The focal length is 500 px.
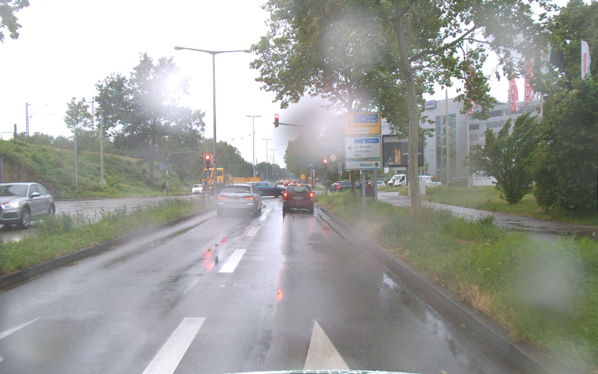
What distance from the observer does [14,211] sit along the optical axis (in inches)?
700

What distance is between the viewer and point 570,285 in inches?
205

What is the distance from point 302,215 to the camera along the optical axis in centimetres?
2696

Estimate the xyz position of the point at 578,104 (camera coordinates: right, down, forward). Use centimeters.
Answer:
(920, -252, 1684)

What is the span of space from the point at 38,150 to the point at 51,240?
193 ft

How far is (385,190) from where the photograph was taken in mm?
26783

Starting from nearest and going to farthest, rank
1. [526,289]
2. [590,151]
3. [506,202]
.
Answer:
1. [526,289]
2. [590,151]
3. [506,202]

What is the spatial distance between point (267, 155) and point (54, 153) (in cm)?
4961

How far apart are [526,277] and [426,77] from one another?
70.1 ft

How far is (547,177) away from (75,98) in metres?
48.5

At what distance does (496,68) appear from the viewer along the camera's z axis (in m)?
15.4

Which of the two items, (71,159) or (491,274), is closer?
(491,274)

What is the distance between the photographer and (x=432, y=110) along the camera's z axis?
26.1m

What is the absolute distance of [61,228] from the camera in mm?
12100

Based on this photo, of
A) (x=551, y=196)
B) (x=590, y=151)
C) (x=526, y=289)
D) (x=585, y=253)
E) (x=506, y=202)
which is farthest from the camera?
(x=506, y=202)

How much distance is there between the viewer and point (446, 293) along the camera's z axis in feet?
21.3

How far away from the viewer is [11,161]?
49859 mm

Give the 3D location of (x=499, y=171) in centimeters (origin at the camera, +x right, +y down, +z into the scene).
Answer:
(1034, -62, 2663)

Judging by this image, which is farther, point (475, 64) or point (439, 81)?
point (439, 81)

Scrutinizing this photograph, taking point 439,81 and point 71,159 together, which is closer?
point 439,81

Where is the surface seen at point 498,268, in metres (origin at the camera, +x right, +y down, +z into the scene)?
(2.45, 1.02, 6.33)

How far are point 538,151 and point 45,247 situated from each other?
1917cm

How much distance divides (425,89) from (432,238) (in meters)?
18.1
